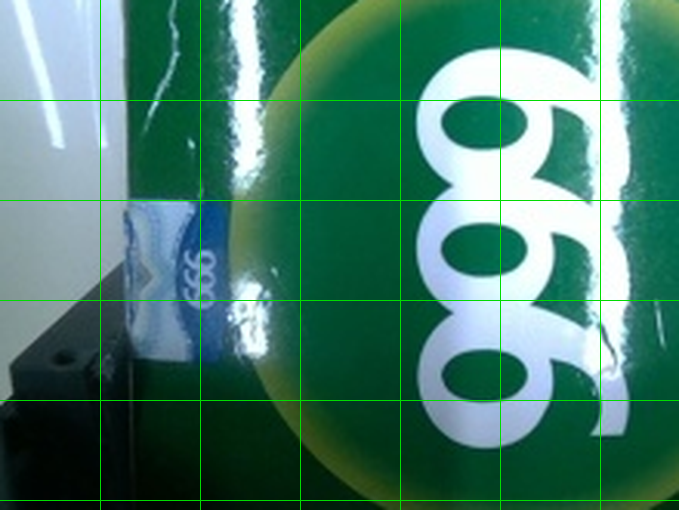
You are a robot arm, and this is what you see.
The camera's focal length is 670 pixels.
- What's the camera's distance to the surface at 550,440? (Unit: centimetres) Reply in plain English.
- The surface at 550,440 sits about 5.7 cm away.
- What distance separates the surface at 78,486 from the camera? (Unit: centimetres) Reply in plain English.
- Looks like 6.8 cm.
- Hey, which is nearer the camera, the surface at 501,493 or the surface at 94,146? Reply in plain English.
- The surface at 501,493 is closer to the camera.
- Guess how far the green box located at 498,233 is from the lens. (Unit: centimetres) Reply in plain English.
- It's 5.6 cm away.
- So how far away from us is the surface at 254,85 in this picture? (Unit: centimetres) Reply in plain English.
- 5.7 cm.
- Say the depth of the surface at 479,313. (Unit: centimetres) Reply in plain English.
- Roughly 5.6 cm.
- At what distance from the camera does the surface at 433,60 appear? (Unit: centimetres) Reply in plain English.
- That's 5.5 cm.
